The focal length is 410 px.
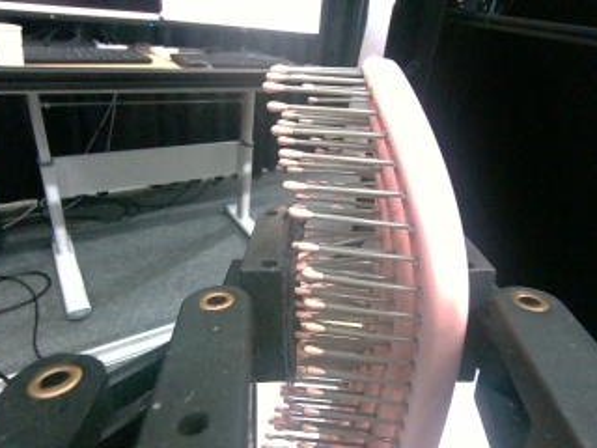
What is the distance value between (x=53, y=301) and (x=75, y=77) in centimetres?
85.5

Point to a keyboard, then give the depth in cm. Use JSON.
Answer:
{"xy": [56, 55], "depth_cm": 108.2}

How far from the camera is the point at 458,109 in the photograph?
1269 mm

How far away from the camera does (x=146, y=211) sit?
1.940 meters

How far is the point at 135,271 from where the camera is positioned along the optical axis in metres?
1.549

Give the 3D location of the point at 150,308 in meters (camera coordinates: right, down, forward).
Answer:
(-0.503, 0.288, 1.390)

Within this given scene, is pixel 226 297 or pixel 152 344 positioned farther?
pixel 152 344

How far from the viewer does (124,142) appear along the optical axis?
5.710ft

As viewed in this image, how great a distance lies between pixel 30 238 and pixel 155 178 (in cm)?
56.8

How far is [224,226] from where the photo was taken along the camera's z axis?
189.1cm

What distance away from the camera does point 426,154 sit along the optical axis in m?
0.076

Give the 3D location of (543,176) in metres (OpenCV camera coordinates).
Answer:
(0.677, -0.131, 1.089)

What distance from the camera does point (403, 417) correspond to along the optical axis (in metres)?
0.077

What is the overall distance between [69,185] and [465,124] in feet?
4.495

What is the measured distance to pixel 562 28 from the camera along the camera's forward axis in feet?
3.233

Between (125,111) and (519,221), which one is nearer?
(519,221)

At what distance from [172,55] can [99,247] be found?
83.7cm

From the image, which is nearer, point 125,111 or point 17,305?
point 17,305
